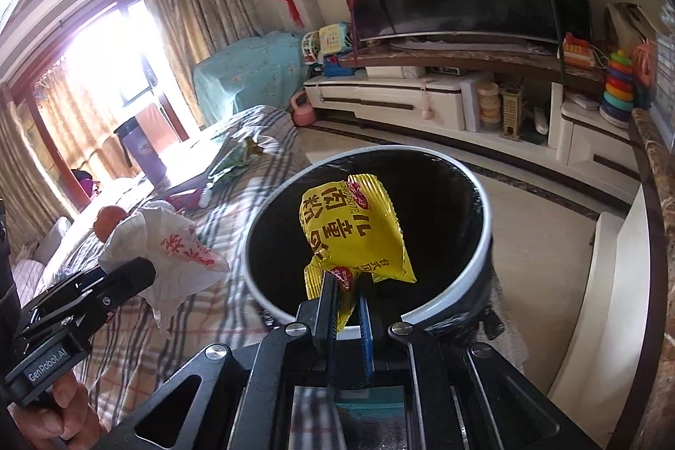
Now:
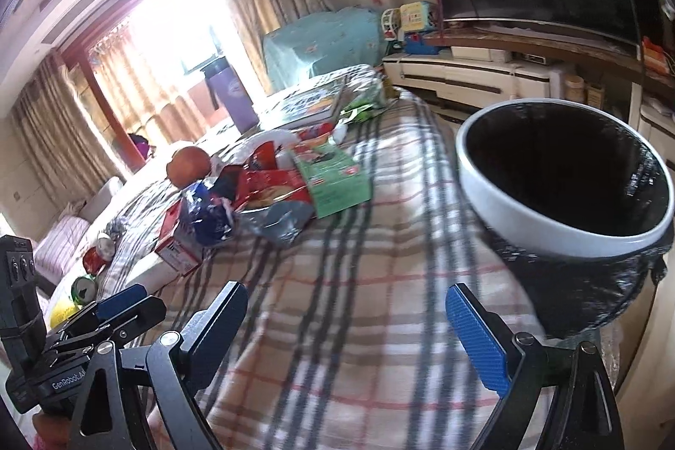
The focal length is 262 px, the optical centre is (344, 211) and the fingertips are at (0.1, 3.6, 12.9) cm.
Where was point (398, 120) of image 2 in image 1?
[248, 182]
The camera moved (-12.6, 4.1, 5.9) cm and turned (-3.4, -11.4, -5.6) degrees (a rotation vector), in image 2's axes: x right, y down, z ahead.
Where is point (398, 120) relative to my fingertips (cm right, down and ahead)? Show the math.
Same point in image 1: (248, 182)
Lens distortion: too large to triangulate
Depth ≈ 30.5 cm
Right of the camera ≈ 6.6 cm
Down from the camera ≈ -11.3 cm
From the fingertips = (right, down, depth) - fingertips = (6.6, -11.3, 30.5) - (0.1, 3.6, 12.9) = (6.5, -14.9, 17.6) cm
If I closed now, would that point be between the fingertips? no
